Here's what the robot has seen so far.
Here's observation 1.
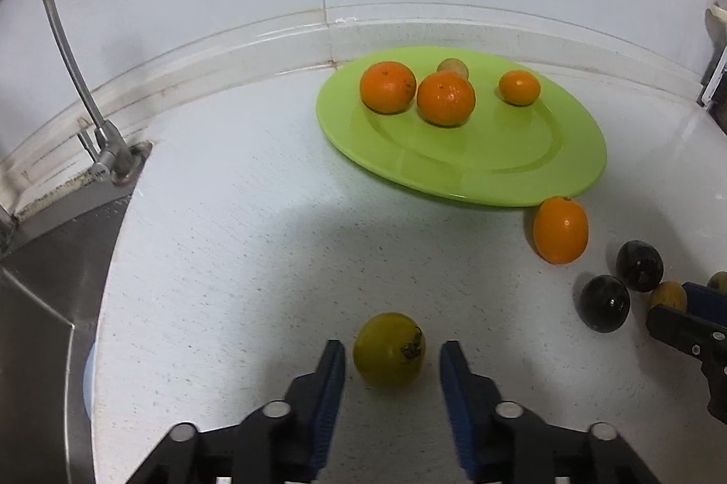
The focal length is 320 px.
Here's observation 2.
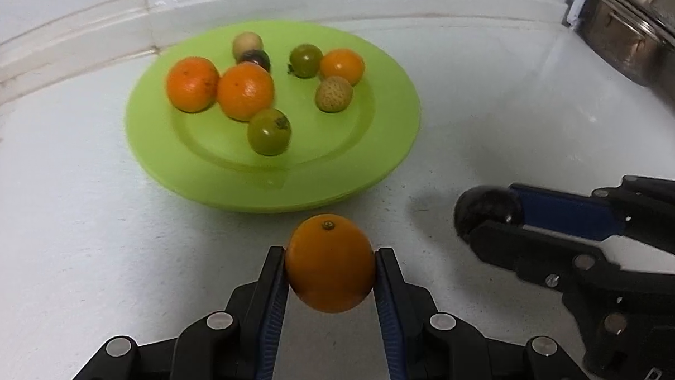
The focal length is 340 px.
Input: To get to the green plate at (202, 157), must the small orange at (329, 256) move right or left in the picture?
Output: Left.
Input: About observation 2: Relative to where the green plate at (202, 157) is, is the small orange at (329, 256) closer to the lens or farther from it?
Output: Closer.
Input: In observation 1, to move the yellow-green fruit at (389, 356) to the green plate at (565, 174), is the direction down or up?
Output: Up.
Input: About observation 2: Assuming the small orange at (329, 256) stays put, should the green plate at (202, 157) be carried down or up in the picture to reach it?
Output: Down.
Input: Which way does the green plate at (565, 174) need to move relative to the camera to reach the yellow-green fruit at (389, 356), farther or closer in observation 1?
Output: Closer.
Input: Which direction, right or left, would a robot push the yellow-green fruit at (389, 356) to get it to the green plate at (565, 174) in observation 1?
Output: Right.
